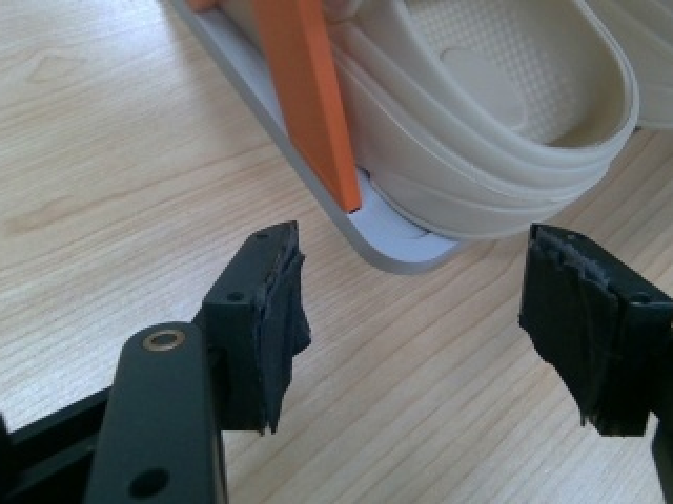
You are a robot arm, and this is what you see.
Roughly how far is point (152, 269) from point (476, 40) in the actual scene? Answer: 14 centimetres
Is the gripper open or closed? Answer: The gripper is open, with a wide gap between its jaws.
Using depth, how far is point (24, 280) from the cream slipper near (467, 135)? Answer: 14 centimetres
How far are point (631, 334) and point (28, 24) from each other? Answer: 23 centimetres
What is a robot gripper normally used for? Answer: It is used for grasping and holding objects.
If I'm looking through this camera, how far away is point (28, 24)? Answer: 19 centimetres
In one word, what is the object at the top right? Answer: Clog
